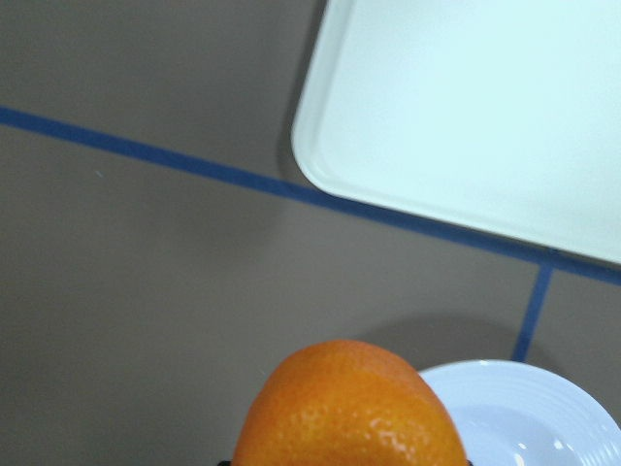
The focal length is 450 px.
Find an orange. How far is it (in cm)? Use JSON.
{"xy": [343, 403], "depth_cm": 13.2}
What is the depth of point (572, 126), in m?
0.289
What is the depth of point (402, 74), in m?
0.276
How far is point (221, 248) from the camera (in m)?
0.276
